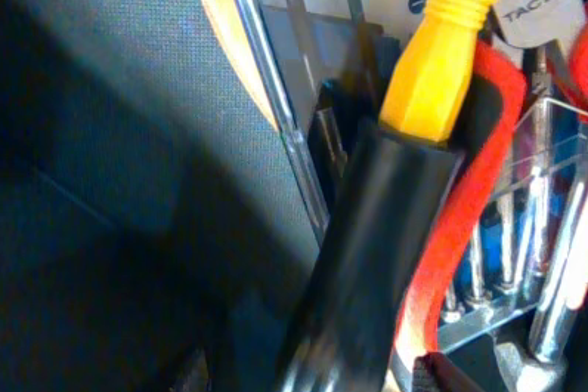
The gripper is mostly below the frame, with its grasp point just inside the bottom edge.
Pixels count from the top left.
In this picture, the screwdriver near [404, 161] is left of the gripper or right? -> right
